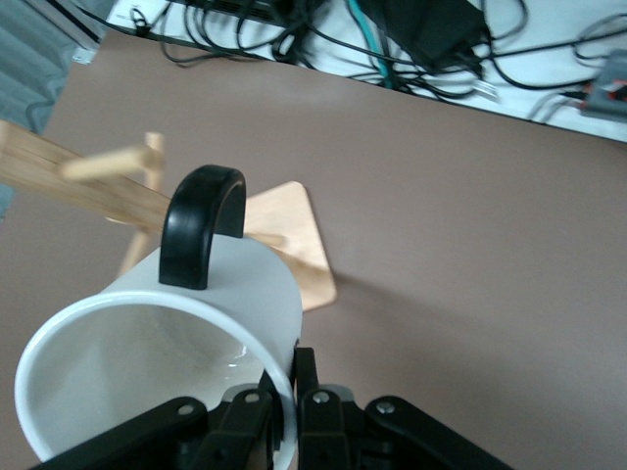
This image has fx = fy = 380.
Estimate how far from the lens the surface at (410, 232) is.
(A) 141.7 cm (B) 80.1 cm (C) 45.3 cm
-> C
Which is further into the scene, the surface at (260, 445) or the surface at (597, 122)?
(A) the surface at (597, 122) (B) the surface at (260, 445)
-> A
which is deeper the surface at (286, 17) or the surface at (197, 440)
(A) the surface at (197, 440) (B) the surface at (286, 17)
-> B
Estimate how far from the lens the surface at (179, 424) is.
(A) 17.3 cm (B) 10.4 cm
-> B
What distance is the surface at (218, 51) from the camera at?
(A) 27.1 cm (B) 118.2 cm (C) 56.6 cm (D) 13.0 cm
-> C
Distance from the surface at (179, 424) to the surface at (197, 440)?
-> 0.8 cm
